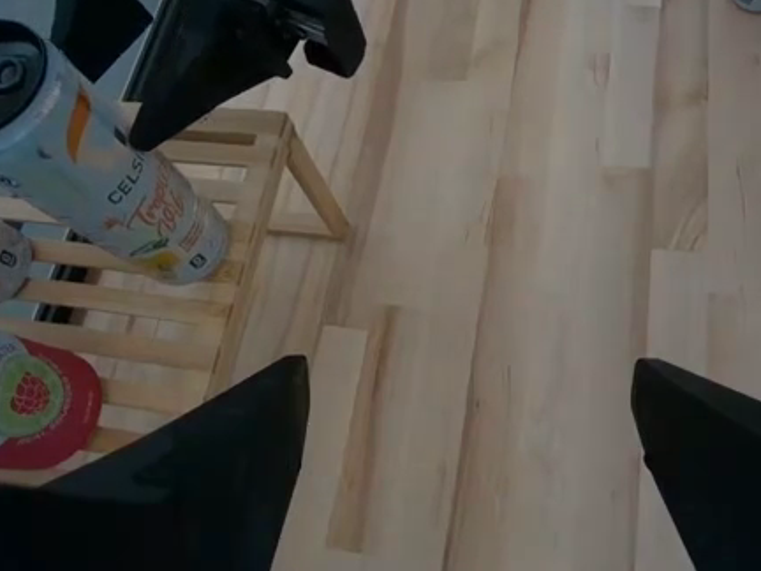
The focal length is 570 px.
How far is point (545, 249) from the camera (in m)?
0.508
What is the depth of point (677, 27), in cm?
57.0
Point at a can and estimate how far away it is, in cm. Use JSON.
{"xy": [0, 101], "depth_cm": 20.9}
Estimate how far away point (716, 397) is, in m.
0.087
